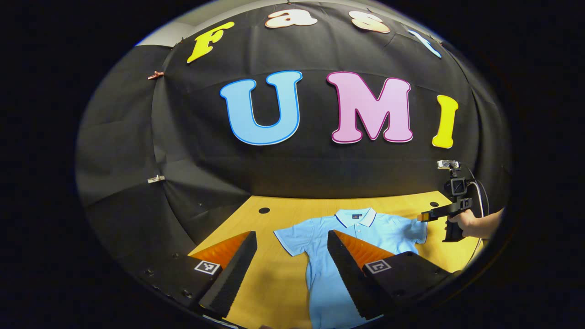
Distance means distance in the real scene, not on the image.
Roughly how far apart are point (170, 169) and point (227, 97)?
0.485 metres

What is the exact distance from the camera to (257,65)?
1.363 feet

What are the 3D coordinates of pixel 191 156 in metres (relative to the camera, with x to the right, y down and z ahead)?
(-0.508, -0.059, 0.590)

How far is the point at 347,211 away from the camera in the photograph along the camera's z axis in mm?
565

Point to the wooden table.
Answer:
(274, 283)

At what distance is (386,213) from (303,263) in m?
0.405

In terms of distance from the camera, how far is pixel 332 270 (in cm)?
28.6

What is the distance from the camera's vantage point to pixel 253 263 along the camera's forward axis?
32.7 cm

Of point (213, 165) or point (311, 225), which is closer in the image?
point (311, 225)

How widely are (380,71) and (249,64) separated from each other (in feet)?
1.655

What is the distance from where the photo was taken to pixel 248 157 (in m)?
0.577

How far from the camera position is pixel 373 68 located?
0.367 metres

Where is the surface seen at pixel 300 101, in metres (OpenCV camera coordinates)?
(0.017, -0.256, 0.457)

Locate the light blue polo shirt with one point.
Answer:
(324,262)

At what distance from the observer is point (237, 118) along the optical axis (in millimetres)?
500

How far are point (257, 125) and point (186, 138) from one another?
0.394m

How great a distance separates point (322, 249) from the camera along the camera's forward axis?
0.375m

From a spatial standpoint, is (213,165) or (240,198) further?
(240,198)

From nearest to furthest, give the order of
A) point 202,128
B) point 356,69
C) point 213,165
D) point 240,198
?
point 356,69
point 202,128
point 213,165
point 240,198
